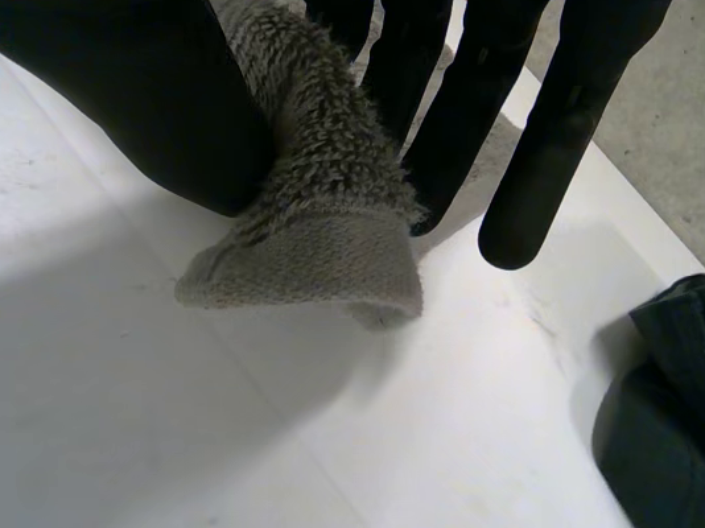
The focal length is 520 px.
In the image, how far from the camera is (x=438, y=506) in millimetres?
163

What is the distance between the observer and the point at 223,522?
0.403 feet

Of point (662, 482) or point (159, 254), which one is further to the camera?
point (662, 482)

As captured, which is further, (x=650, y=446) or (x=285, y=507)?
(x=650, y=446)

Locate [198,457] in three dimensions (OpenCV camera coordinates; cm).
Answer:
(-3.8, 4.7, 12.7)

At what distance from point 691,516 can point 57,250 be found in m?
0.24

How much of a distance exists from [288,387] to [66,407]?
0.06 m

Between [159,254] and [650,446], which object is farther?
[650,446]

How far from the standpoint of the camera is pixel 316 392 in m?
0.16

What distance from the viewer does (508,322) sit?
9.61 inches

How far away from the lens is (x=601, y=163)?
53.4 cm

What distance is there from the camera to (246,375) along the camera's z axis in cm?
14.7

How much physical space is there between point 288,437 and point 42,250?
8.2cm

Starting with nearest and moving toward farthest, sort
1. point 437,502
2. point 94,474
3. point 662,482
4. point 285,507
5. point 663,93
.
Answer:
point 94,474
point 285,507
point 437,502
point 662,482
point 663,93

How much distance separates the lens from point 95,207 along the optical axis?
0.485ft

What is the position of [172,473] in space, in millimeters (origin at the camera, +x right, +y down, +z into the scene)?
(-42, 49, 122)

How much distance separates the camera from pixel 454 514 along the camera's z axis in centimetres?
16.5

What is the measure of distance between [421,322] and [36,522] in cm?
14.0

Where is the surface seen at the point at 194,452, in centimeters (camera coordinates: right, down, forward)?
(-3.9, 4.6, 12.8)

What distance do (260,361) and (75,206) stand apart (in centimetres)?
6.8

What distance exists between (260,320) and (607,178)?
17.97 inches

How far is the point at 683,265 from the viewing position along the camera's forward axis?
497mm

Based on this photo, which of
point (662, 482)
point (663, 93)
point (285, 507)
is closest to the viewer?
point (285, 507)
